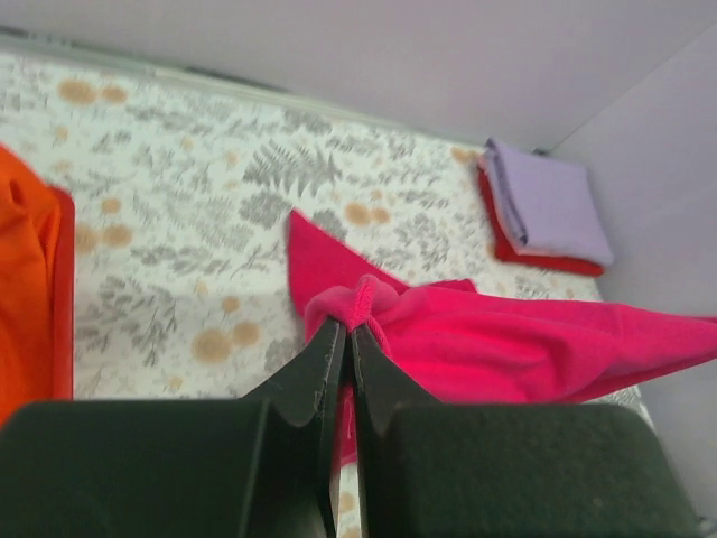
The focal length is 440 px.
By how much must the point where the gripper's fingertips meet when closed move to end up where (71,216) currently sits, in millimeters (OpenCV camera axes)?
(-246, -68, 237)

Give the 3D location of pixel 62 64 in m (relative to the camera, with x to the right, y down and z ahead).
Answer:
(-0.356, -0.258, 0.538)

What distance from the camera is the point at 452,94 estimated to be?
772 millimetres

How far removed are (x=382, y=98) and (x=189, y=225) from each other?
1.370 ft

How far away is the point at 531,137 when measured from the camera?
3.037 ft

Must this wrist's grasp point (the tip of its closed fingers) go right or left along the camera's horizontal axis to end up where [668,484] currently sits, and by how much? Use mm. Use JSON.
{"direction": "right", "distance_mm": 24}

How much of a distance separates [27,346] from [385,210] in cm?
48.0

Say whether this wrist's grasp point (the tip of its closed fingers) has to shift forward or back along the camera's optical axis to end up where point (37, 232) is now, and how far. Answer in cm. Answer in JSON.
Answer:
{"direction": "forward", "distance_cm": 21.4}

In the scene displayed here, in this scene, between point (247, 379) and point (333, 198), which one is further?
point (333, 198)

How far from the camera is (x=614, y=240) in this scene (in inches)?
33.63

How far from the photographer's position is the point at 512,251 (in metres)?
0.735

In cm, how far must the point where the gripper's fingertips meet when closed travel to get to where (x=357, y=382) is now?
6.1

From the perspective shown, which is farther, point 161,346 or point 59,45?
point 59,45

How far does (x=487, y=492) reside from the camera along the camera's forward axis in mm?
29

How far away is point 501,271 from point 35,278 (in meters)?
0.637

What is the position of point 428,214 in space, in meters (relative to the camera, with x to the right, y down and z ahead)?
(0.128, -0.095, 0.714)

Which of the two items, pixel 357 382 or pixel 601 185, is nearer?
pixel 357 382

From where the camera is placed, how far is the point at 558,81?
78.6cm

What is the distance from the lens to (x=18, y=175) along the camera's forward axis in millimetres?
349

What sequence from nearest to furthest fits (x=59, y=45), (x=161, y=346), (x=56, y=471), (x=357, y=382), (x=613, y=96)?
(x=56, y=471) → (x=357, y=382) → (x=161, y=346) → (x=59, y=45) → (x=613, y=96)

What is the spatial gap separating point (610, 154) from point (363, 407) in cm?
97.5

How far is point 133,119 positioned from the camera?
0.548 metres

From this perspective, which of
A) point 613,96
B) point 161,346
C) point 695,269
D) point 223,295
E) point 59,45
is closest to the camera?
point 161,346

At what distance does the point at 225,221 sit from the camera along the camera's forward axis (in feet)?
1.792

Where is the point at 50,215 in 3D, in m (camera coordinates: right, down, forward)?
(-0.254, -0.049, 0.370)

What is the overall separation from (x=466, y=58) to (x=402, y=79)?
0.349 ft

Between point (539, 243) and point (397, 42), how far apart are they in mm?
383
